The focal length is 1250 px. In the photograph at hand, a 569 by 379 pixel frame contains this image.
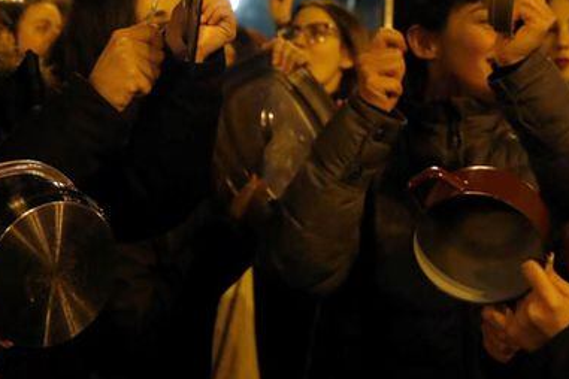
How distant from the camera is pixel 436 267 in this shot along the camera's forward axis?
206cm

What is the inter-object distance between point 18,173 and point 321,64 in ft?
13.8

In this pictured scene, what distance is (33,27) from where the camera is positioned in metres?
6.58

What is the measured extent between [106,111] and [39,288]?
0.74 metres

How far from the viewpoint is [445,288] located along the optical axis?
2.05 m

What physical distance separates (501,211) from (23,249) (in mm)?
751

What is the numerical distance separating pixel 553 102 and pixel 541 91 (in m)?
0.04

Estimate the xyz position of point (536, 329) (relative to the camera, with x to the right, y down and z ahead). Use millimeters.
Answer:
(409, 226, 2012)

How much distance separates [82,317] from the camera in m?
2.00

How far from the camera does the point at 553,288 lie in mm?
1990

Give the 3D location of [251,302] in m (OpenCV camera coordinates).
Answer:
(-0.12, 0.41, 4.54)

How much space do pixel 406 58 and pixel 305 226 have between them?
658 millimetres

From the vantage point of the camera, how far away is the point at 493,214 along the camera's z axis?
2.01 m

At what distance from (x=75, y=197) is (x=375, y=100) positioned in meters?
1.10

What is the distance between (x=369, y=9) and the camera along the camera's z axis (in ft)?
47.3

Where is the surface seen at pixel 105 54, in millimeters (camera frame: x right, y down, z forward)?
(-387, -292, 2734)

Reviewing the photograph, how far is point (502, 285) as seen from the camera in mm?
2033

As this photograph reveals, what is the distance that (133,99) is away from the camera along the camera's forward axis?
9.41 feet
